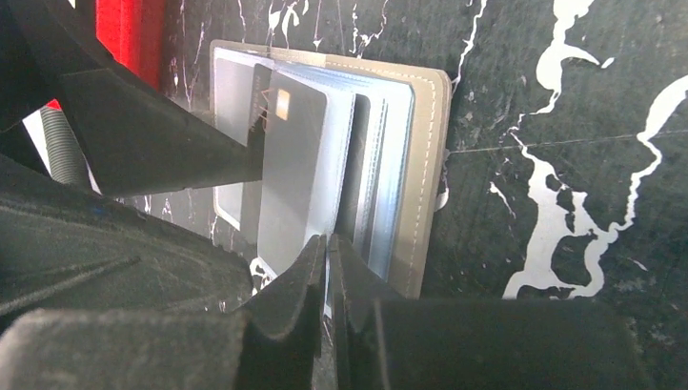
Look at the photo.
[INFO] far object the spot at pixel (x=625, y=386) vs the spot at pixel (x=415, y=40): the spot at pixel (x=415, y=40)
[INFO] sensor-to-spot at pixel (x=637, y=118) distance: 9.0cm
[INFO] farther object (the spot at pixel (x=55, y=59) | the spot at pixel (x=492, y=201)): the spot at pixel (x=55, y=59)
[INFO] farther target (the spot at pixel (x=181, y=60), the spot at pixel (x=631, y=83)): the spot at pixel (x=181, y=60)
